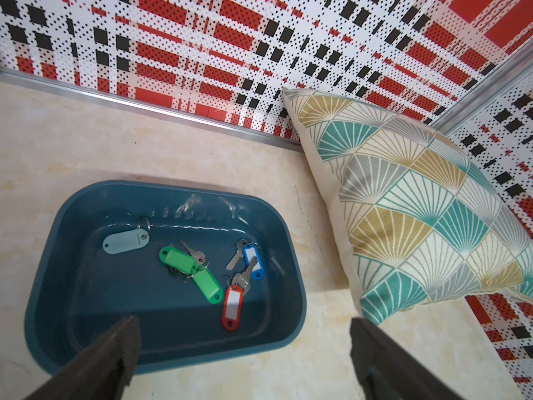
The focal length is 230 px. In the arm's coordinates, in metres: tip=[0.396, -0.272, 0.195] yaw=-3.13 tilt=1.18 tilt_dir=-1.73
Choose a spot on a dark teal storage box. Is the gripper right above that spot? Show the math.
Dark teal storage box: pixel (132, 293)
Spot straight below the gripper: (170, 370)
Error right in the image ≈ -0.054 m
Error up in the image ≈ 0.063 m
Image right, in the arm's axes = (cos(yaw), sin(yaw)) = (cos(-3.13), sin(-3.13)) = (-1.000, -0.012)
Image up, in the arm's axes = (-sin(yaw), cos(yaw)) = (0.012, -1.000)
Move = error right × image right + error up × image up = -0.054 × (-1.000, -0.012) + 0.063 × (0.012, -1.000) = (0.055, -0.062) m
Target = tip + move = (0.396, -0.272) + (0.055, -0.062) = (0.451, -0.334) m
Length of the move = √(0.055² + (-0.062)²) = 0.083 m
Lined up (within 0.02 m)? 0.083 ≥ 0.02, so no
